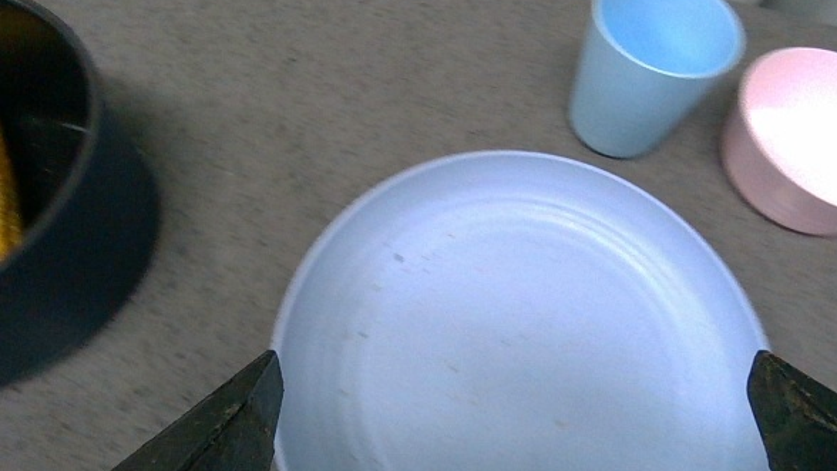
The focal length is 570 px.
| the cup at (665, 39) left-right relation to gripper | right |
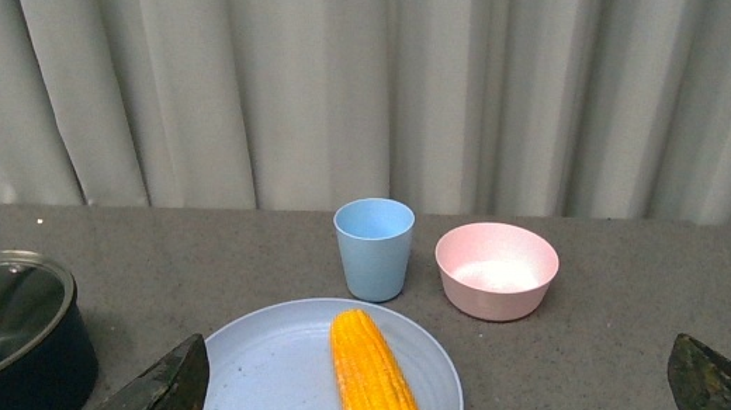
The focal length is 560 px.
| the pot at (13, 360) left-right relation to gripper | left |
